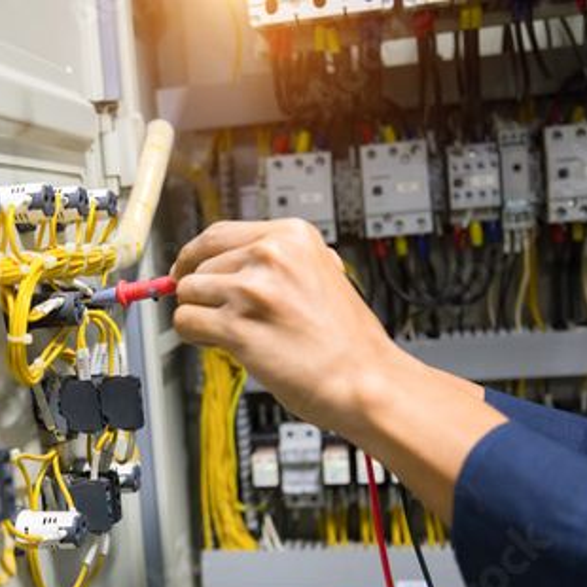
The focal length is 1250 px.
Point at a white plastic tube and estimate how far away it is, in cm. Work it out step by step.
Position in the image: (144, 194)
Edge pixels: (124, 267), (165, 122)
Apparent span = sqrt((165 - 124)^2 + (267 - 122)^2) = 151 px
Physical span ≈ 12.7 cm
Distance = focal length * physical span / apparent span = 1250 * 12.7 / 151 = 105.1 cm
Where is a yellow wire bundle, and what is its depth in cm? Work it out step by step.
Position in the image: (220, 453)
Edge pixels: (216, 349), (224, 548)
Apparent span = sqrt((224 - 216)^2 + (548 - 349)^2) = 199 px
Physical span ≈ 21.3 cm
Distance = focal length * physical span / apparent span = 1250 * 21.3 / 199 = 133.8 cm
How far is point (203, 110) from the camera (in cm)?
128.8
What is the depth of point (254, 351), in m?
0.763
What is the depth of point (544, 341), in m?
1.250
